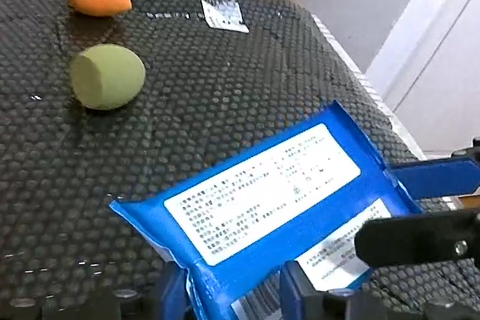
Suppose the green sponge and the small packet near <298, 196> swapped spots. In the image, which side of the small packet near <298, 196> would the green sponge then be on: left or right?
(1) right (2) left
(1)
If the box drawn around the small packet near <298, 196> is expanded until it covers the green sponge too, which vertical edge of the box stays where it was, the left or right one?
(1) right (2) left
(1)
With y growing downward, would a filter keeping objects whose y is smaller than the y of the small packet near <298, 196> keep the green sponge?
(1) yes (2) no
(1)
